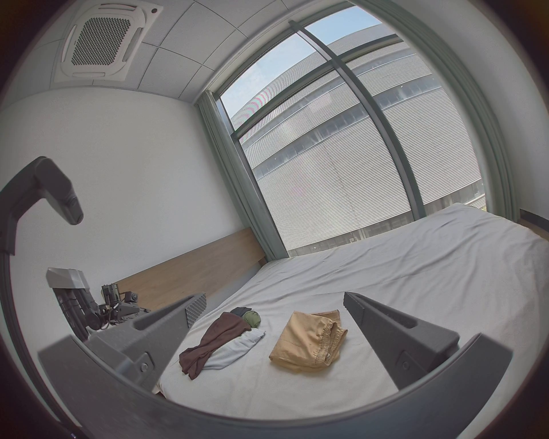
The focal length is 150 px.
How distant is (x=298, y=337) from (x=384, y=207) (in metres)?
1.252

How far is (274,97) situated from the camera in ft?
4.443

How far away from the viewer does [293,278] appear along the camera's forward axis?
104.1cm

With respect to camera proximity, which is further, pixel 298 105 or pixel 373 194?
pixel 298 105

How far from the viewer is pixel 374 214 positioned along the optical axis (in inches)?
46.92

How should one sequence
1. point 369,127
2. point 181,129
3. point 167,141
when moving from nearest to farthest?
point 369,127, point 167,141, point 181,129

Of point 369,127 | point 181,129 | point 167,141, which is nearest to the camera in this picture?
point 369,127

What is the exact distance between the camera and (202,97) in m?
1.636

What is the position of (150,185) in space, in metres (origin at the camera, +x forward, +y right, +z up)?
(1.028, -1.060, 0.294)

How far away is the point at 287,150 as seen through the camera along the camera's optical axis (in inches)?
58.49

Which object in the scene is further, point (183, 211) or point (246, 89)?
point (246, 89)

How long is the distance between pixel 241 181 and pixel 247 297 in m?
1.176

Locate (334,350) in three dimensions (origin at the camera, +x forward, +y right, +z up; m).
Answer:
(0.347, 0.187, -0.404)

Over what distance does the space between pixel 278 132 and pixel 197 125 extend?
3.756 feet

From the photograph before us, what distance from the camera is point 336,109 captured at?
115.8 cm

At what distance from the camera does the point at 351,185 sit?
4.092 ft

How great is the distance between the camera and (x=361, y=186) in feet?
3.943

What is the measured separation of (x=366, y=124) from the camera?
106.2 cm

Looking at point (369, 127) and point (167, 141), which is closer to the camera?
point (369, 127)

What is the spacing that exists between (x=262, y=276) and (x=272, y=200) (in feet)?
2.712

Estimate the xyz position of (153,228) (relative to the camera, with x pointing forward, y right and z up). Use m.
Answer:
(0.959, -0.932, -0.070)

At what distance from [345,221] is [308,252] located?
0.516m

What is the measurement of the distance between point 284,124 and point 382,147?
1.004 m
